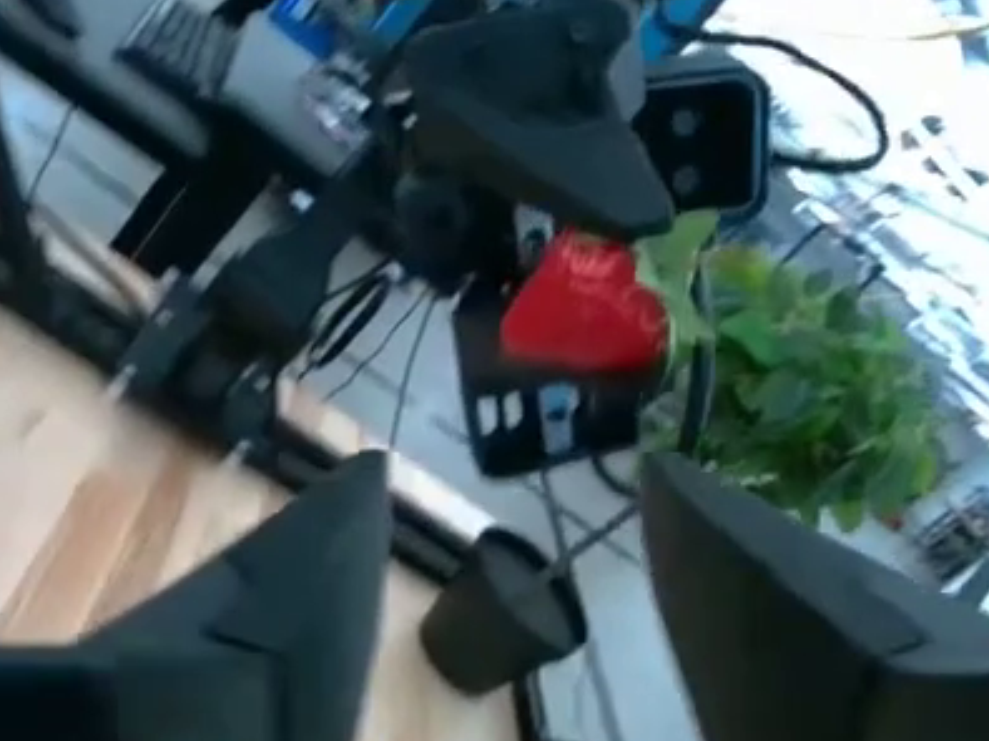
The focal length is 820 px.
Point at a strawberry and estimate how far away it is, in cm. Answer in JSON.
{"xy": [586, 307], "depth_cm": 16.3}
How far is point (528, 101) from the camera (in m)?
0.203
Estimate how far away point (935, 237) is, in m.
4.100
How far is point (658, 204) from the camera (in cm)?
15.9
